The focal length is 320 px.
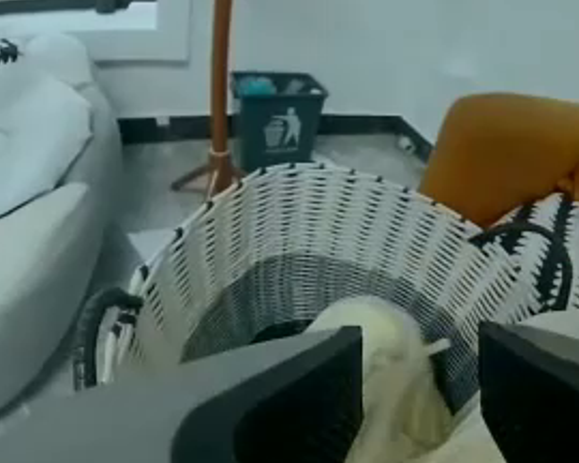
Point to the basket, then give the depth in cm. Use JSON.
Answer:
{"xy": [297, 241], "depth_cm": 48.1}

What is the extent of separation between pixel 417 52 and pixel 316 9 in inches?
16.38

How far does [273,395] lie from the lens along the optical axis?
6.8 cm

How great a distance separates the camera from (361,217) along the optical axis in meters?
0.428

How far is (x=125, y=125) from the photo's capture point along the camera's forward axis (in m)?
1.038

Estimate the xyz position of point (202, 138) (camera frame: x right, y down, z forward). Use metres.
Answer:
(-0.307, -0.307, 1.132)

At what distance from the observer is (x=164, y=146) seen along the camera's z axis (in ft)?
3.600

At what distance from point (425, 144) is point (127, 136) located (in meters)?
1.044

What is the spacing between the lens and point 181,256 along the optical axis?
1.093 feet

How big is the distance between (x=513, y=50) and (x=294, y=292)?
0.956 m

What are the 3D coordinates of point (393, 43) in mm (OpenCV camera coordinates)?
(332, -661, 981)

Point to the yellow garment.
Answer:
[408,444]

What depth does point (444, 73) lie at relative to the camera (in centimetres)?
100.5

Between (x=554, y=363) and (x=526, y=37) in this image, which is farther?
(x=526, y=37)

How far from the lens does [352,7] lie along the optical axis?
0.886m

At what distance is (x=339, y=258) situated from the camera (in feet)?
1.553

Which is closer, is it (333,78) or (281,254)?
(281,254)

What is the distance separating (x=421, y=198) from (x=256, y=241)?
21.9 cm

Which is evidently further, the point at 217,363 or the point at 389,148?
the point at 389,148
